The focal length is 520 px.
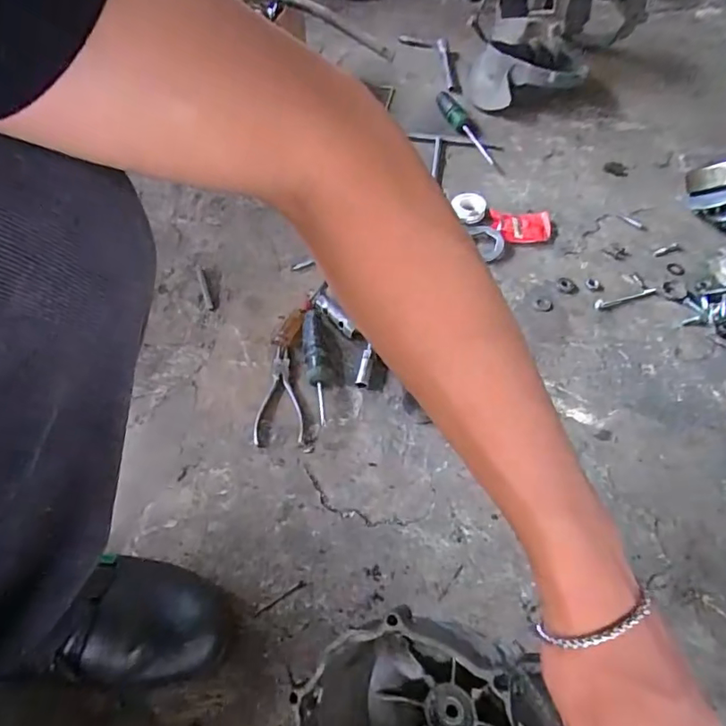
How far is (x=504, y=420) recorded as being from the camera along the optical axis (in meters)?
0.226

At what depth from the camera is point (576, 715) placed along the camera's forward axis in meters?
0.244

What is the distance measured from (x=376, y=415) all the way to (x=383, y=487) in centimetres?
8.8

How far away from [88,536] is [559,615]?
24.4 centimetres

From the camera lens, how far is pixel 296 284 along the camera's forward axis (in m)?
0.709

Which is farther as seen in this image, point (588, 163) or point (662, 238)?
point (588, 163)

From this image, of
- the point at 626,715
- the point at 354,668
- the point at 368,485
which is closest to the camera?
the point at 626,715

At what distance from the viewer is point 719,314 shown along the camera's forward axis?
671 millimetres

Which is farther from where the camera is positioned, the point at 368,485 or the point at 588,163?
the point at 588,163

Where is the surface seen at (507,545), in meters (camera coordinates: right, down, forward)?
(0.142, 0.180, 0.514)

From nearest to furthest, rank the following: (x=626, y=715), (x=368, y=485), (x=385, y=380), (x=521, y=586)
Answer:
1. (x=626, y=715)
2. (x=521, y=586)
3. (x=368, y=485)
4. (x=385, y=380)

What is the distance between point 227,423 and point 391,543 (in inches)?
8.80

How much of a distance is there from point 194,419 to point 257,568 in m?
0.185

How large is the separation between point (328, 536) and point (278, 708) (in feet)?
0.481

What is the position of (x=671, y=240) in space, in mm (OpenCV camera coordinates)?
(447, -178, 761)

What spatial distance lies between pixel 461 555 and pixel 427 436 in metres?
0.130

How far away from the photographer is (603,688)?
0.236 meters

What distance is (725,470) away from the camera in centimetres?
56.3

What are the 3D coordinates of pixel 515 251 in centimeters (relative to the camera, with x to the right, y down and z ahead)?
(21.5, -15.7, 74.2)

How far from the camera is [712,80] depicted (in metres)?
1.071

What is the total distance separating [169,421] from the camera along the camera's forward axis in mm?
590

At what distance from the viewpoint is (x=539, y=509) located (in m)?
0.237
